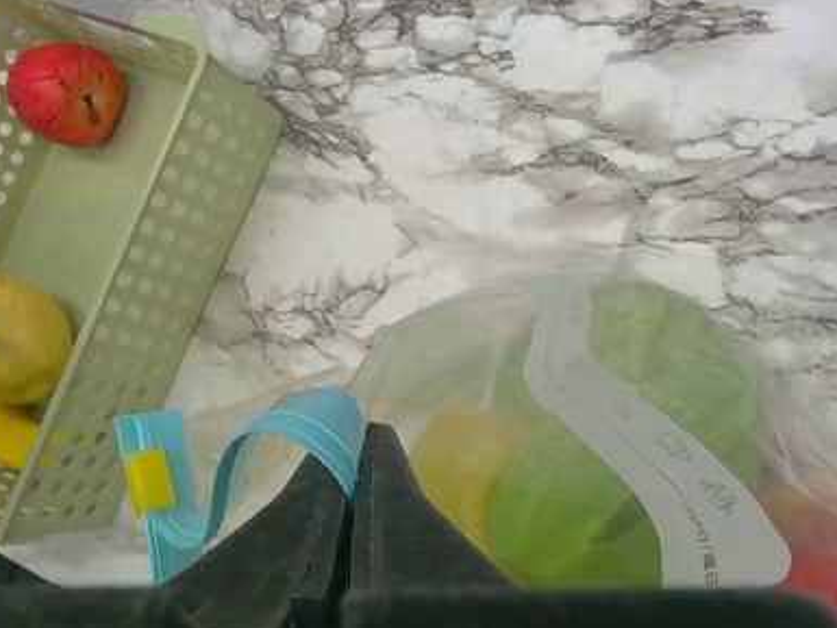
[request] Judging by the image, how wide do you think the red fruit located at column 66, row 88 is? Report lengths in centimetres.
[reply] ~7.2 centimetres
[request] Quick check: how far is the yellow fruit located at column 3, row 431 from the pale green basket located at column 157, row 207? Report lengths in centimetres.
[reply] ~18.3 centimetres
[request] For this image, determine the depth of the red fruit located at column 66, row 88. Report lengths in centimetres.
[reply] ~52.3 centimetres
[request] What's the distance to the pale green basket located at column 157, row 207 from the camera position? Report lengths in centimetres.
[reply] ~44.0 centimetres
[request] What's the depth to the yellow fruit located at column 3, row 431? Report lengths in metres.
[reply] ~0.511 metres
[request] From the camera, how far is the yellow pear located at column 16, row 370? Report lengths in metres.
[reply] ~0.495 metres
